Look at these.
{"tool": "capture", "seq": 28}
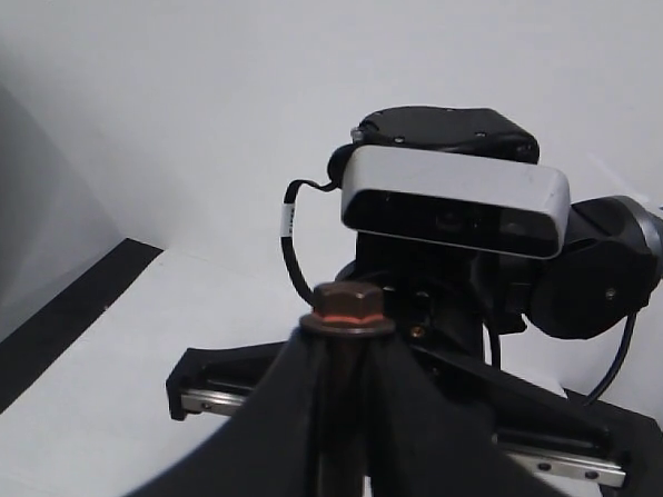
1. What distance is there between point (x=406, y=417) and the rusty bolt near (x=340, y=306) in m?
Approximately 0.027 m.
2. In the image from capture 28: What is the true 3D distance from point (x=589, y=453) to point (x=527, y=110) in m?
Looks like 0.479 m.
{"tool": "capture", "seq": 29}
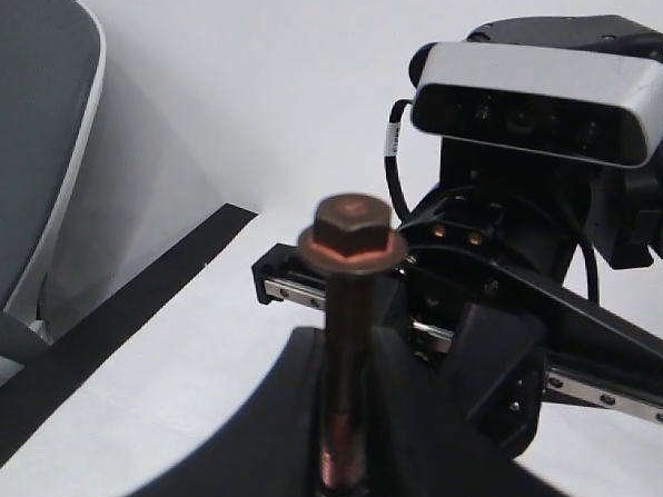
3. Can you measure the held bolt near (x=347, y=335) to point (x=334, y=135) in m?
roughly 0.606 m
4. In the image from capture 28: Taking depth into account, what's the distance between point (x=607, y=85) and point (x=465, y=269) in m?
Approximately 0.450 m.
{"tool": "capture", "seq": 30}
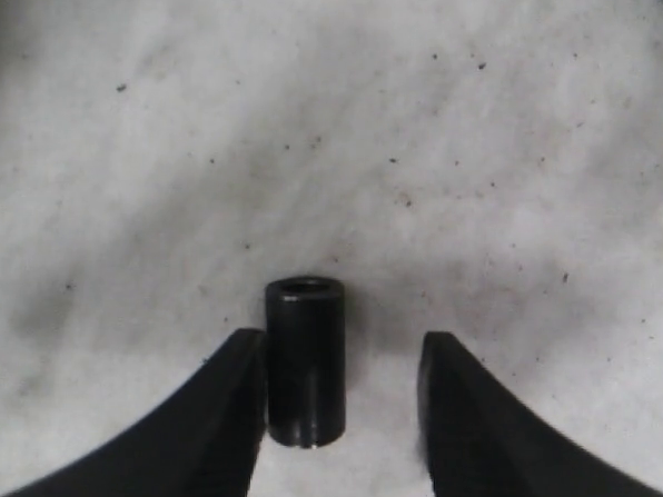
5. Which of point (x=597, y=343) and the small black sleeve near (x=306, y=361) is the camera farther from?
That would be point (x=597, y=343).
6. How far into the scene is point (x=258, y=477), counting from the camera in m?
Approximately 0.136 m.
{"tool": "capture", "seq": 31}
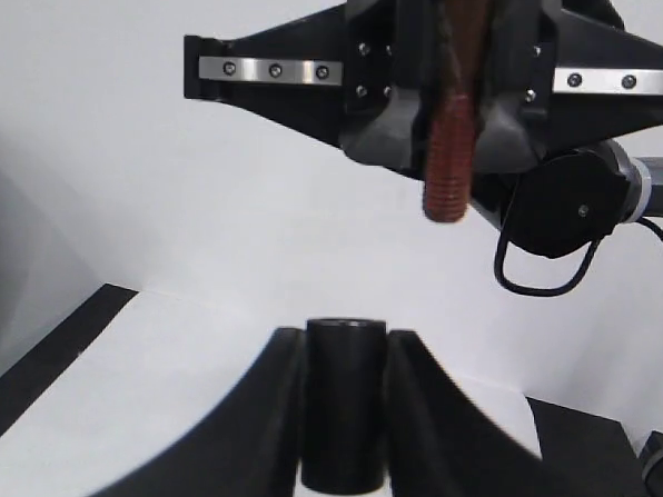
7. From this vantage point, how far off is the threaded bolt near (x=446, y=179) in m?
It's roughly 0.098 m from the lens.
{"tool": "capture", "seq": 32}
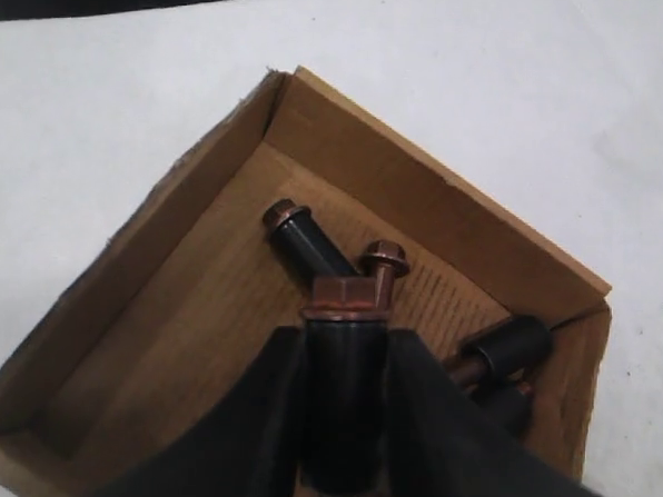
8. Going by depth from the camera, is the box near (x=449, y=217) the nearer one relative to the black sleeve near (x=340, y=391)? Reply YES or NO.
NO
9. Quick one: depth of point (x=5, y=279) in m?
That's 0.175 m.
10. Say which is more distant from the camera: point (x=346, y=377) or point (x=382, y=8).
It's point (x=382, y=8).
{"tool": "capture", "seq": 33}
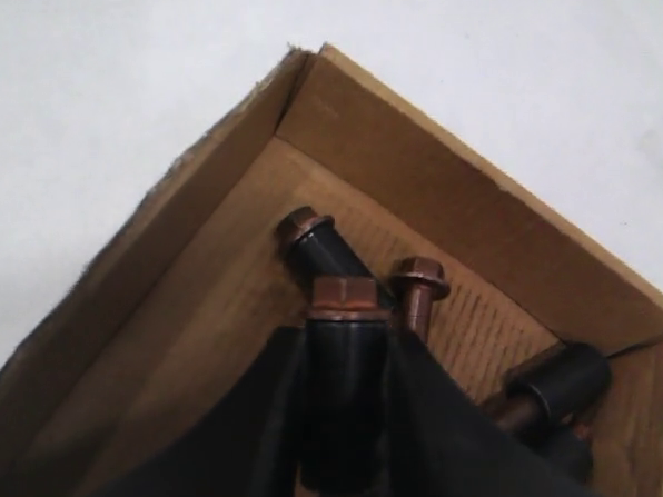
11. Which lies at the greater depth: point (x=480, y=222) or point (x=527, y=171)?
That would be point (x=527, y=171).
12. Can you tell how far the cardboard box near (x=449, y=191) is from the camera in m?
About 0.174 m.
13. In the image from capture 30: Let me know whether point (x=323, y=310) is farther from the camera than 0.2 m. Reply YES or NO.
NO
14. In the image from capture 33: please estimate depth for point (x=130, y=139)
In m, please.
Close to 0.168 m.
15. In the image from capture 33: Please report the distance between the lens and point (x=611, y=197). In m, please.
The camera is 0.244 m from point (x=611, y=197).
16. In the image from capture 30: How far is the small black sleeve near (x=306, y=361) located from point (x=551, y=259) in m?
About 0.066 m.
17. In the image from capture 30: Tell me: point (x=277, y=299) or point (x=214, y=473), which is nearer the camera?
Point (x=214, y=473), it seems.
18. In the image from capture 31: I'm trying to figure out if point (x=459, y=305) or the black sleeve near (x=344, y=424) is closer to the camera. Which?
The black sleeve near (x=344, y=424) is closest.
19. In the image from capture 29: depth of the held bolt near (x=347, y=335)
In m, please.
The held bolt near (x=347, y=335) sits about 0.102 m away.
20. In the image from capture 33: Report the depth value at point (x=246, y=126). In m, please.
It's about 0.149 m away.
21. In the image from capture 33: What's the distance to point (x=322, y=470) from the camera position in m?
Looks like 0.106 m.
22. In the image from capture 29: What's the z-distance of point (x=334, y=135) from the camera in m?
Maybe 0.686 m.
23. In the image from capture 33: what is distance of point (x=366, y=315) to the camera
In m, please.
Maybe 0.109 m.
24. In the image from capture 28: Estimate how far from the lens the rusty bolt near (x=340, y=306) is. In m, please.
About 0.104 m from the camera.
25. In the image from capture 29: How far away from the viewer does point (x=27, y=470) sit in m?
Somewhere near 0.418 m.
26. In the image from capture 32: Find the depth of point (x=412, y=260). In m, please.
0.227 m.
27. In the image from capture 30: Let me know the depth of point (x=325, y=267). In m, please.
That's 0.128 m.
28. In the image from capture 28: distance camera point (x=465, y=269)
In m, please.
0.218 m or so.
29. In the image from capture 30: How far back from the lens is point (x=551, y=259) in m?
The depth is 0.135 m.
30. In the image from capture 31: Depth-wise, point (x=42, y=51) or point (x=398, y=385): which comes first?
Point (x=398, y=385), it seems.
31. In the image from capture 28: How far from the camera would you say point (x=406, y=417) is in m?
Approximately 0.083 m.
